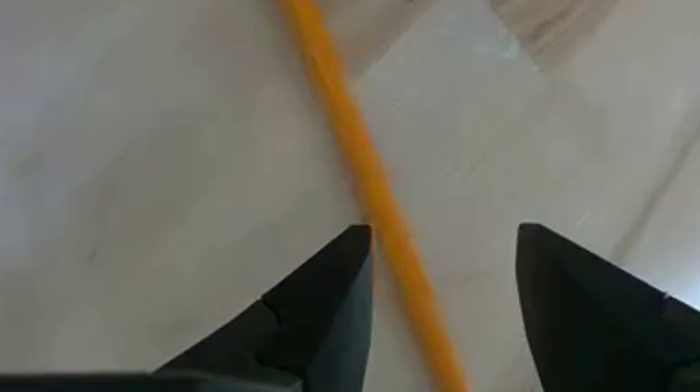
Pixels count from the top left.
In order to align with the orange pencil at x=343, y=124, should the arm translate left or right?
left

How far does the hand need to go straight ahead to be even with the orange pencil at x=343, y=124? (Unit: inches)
2.1

